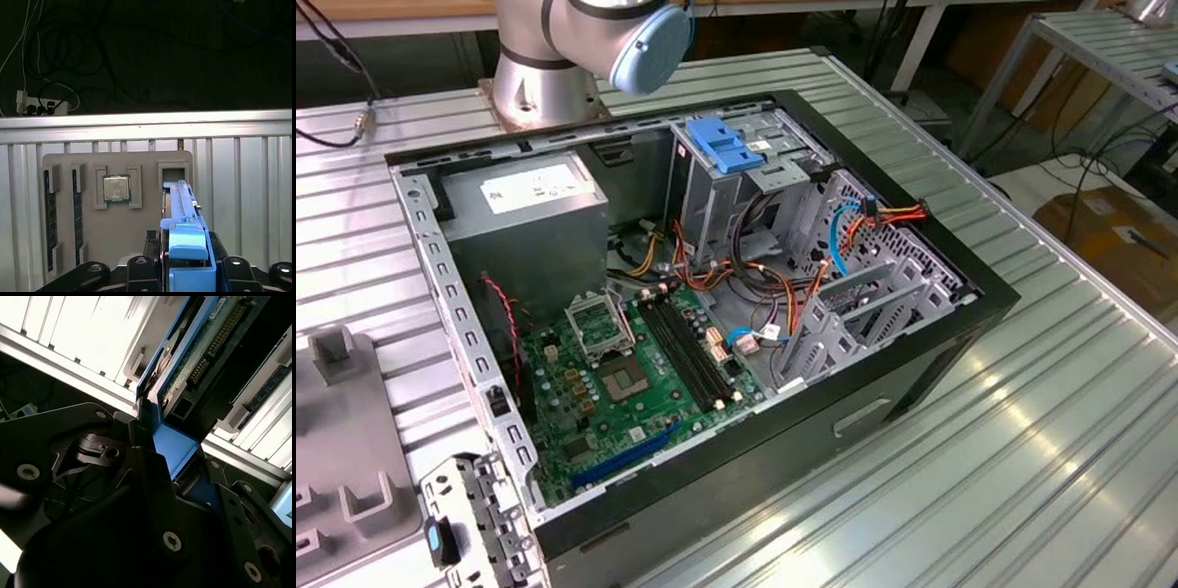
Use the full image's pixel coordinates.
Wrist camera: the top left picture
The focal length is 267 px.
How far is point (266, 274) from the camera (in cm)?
10.7
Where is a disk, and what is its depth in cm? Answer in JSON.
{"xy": [183, 207], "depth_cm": 17.4}
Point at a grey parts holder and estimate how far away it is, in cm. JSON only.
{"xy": [120, 234], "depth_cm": 36.5}
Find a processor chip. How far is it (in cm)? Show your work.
Position in the image: (117, 188)
Opposite edges: (116, 174), (116, 202)
Span in pixels = 202 - 174 = 28 px
Actual span ≈ 3.7 cm
Distance = focal length * actual span / span in pixels = 267 * 3.7 / 28 = 35.3 cm
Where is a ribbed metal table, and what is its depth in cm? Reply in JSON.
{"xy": [276, 197], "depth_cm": 37.7}
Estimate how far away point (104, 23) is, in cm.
117.6
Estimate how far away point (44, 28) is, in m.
1.175
